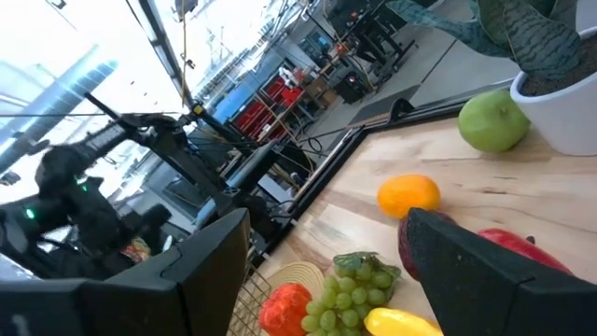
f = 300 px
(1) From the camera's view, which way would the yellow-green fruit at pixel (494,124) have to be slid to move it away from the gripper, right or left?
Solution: right
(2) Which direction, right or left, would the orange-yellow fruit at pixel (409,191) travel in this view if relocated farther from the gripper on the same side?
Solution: right
